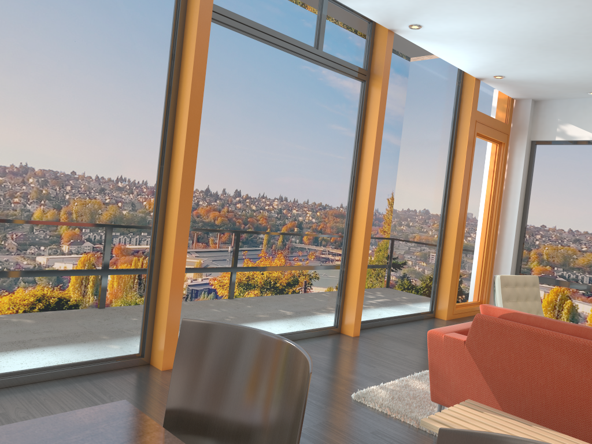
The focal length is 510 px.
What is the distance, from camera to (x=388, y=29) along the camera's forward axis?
5.17 meters

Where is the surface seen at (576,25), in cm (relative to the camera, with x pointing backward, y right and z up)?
(-455, 249, 171)

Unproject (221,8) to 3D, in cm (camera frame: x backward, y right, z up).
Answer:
(-393, -57, 160)

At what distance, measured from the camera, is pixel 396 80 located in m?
5.69

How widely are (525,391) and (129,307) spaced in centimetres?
260

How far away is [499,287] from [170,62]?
3.56 metres

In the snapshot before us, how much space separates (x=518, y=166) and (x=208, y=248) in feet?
17.1

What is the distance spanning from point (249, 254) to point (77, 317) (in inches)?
58.9

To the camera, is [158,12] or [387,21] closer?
[158,12]

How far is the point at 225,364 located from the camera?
1361 millimetres

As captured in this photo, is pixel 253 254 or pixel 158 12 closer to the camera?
pixel 158 12

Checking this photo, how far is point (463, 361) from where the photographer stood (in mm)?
2942

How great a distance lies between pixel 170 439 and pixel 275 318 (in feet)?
11.5

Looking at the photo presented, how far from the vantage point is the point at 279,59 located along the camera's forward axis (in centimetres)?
444

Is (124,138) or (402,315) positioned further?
(402,315)

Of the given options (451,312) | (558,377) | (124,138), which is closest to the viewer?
(558,377)

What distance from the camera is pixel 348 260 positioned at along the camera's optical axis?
5.34 meters

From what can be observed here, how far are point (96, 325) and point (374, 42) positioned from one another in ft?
12.4

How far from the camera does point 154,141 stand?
368 centimetres

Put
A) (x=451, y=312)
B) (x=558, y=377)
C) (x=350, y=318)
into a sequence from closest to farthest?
(x=558, y=377), (x=350, y=318), (x=451, y=312)

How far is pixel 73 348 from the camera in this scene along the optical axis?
341cm

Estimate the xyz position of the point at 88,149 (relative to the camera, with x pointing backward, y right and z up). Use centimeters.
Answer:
(-335, -135, 44)

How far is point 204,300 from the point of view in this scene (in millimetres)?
4127
